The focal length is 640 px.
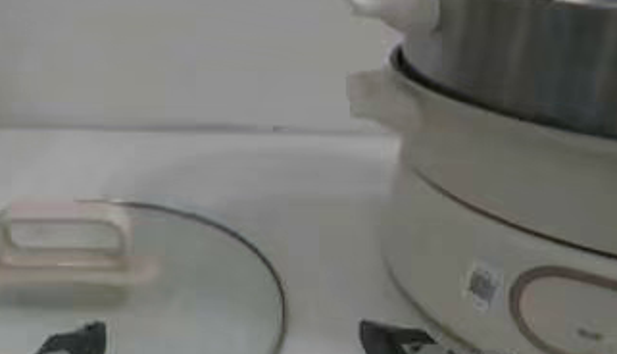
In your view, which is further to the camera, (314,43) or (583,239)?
(314,43)

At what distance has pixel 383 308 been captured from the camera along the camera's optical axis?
43.1 cm

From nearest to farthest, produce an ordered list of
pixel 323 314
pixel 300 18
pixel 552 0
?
pixel 552 0, pixel 323 314, pixel 300 18

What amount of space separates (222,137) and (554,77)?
45.6 cm

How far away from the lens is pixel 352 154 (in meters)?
0.688

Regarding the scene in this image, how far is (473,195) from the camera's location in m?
0.358

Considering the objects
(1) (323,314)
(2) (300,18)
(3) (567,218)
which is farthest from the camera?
(2) (300,18)

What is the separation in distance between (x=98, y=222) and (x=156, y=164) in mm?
260

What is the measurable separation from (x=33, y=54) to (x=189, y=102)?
185 mm

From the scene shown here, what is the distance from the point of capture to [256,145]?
2.284 feet

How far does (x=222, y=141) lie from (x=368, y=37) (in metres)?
0.193

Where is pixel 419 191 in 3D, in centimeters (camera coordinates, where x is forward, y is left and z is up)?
(39.4, -6.4, -0.9)

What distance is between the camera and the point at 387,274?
470mm

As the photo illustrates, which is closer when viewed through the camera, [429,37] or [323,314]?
[429,37]

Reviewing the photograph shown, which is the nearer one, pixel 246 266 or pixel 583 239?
pixel 583 239

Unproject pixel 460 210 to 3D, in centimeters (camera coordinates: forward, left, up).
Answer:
(36.6, -8.1, -1.9)

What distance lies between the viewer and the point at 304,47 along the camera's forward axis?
2.314ft

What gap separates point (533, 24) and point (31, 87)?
0.567 m

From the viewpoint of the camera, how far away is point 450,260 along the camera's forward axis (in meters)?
0.373

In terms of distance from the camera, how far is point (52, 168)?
604 mm

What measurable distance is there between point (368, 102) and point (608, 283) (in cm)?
16.7

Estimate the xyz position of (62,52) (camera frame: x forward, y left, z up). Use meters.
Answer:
(0.680, 0.276, 0.140)

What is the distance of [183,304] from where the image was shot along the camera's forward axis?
410 mm
